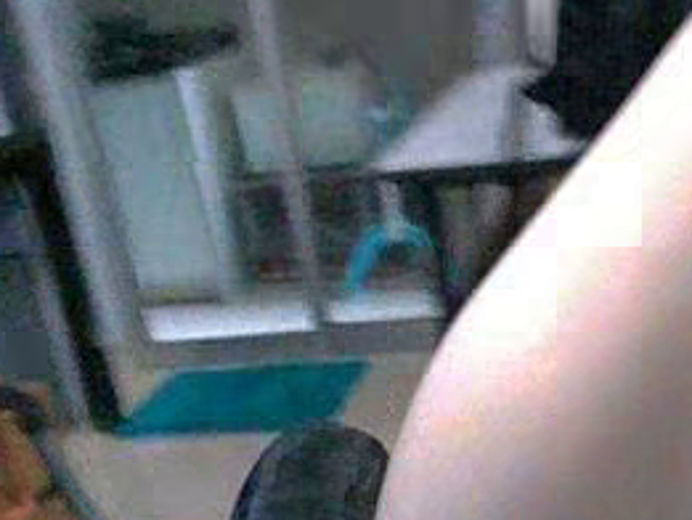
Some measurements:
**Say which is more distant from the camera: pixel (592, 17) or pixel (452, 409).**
pixel (592, 17)

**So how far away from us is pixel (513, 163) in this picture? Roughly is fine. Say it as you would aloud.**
one hundred eight centimetres

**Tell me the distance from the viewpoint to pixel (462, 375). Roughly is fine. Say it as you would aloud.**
six centimetres

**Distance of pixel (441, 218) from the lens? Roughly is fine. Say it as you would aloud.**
one hundred fifteen centimetres

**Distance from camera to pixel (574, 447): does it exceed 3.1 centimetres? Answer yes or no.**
yes

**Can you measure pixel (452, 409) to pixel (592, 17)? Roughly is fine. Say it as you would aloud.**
ninety-seven centimetres

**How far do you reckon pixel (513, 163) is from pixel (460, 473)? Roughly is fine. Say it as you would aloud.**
one hundred four centimetres

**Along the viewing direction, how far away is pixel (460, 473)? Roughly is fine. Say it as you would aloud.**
six centimetres

